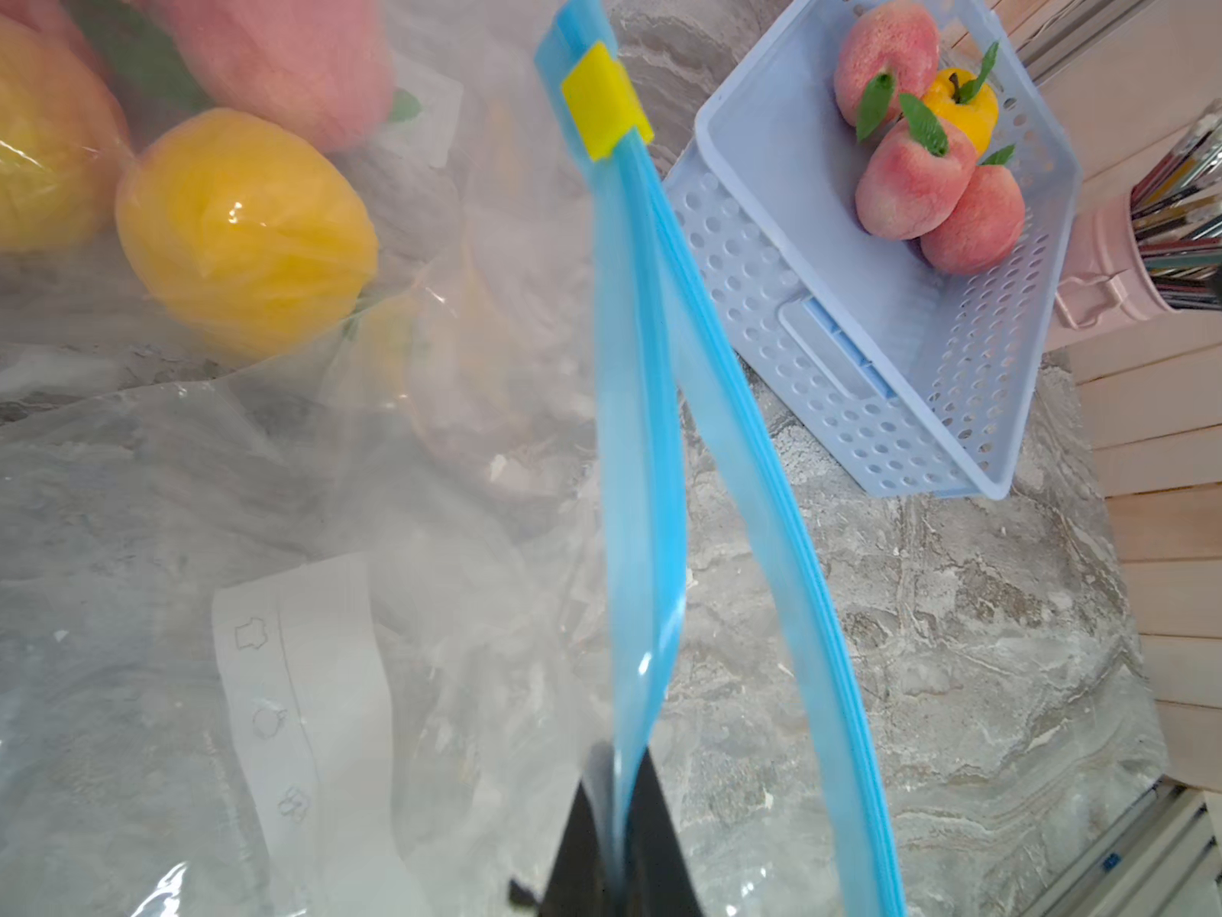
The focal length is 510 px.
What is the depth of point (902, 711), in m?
0.332
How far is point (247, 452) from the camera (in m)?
0.202
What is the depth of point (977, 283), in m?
0.403
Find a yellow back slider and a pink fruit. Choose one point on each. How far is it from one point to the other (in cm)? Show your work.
Yellow back slider: pixel (602, 103), depth ≈ 8.7 cm
Pink fruit: pixel (974, 240), depth ≈ 38.1 cm
Gap in the image plane ≈ 28.6 cm
Depth gap = 38.1 − 8.7 = 29.4 cm
Straight-line distance = √(gap in the image plane² + depth gap²) = √(28.6² + 29.4²) = 41.0 cm
